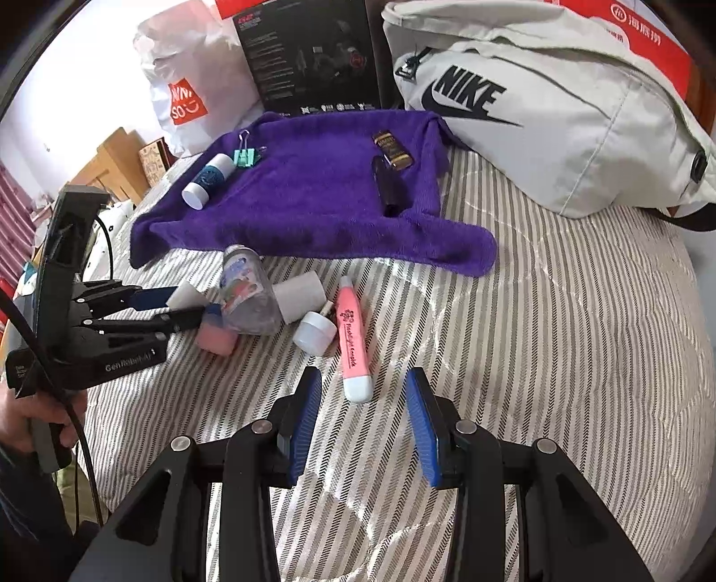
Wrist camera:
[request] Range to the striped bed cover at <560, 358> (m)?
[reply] 0.149 m
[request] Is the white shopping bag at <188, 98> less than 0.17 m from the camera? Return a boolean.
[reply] false
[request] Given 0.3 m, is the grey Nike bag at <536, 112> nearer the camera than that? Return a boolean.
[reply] true
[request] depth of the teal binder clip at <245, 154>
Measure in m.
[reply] 0.308 m
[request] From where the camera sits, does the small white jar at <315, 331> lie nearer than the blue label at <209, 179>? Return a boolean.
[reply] true
